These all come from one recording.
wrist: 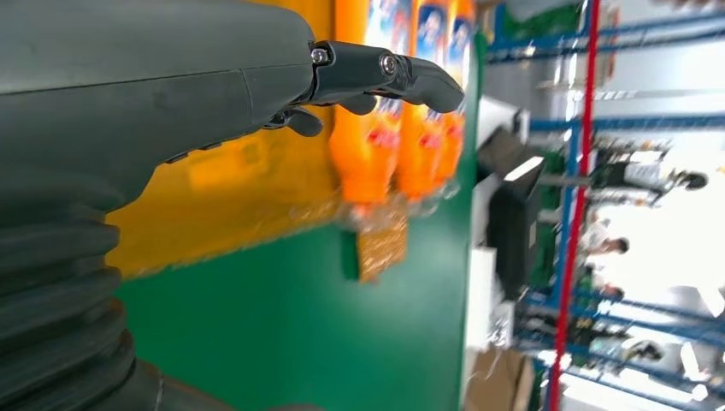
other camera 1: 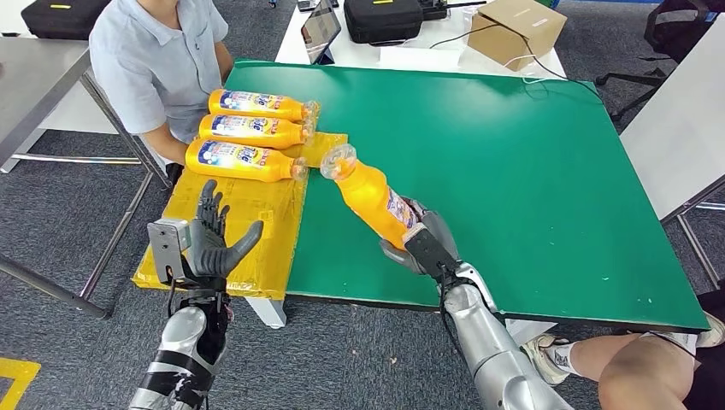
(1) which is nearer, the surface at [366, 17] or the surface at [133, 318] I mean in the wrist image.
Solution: The surface at [133, 318]
